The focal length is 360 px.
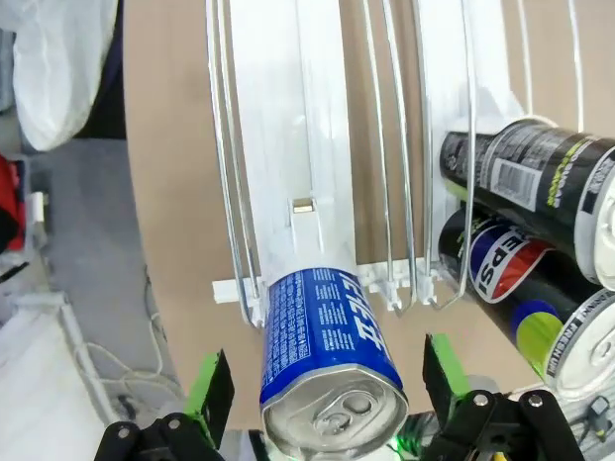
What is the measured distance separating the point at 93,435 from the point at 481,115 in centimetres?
191.2

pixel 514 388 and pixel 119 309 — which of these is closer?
pixel 514 388

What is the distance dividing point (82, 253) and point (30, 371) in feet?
1.712

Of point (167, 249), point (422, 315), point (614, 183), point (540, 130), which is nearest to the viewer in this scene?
point (614, 183)

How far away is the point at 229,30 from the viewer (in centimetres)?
19.5

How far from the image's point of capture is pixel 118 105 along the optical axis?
65.6 cm

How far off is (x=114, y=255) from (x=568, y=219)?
136.4cm

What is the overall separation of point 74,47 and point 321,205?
0.620 meters

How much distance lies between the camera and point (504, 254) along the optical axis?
0.163 m

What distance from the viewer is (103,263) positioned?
120.4cm

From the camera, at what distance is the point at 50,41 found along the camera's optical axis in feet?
1.614

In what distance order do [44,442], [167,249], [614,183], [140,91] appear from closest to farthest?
[614,183] → [140,91] → [167,249] → [44,442]

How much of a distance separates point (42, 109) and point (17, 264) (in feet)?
2.926

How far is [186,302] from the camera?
25.0cm

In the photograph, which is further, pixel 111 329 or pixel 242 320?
pixel 111 329

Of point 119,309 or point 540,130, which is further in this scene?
point 119,309

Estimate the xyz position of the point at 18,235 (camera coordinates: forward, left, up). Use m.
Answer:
(0.957, 1.004, -0.001)

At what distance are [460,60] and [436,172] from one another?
0.079m

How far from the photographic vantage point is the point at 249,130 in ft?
0.702

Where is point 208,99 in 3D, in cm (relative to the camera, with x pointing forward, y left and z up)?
(20.8, 6.2, 8.2)

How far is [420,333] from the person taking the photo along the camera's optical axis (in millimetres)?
273

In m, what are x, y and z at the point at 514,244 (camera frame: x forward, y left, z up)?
(0.161, -0.105, -0.006)

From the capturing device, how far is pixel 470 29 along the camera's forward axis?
19.8 centimetres
